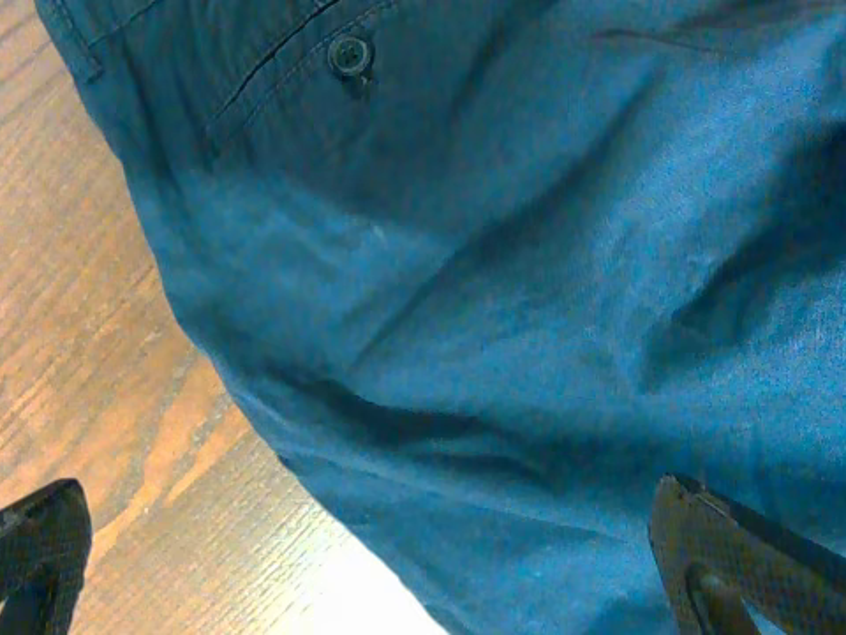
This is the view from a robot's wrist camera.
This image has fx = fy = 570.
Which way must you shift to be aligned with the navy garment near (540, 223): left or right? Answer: Right.
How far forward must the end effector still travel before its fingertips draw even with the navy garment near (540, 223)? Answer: Around 11 centimetres.
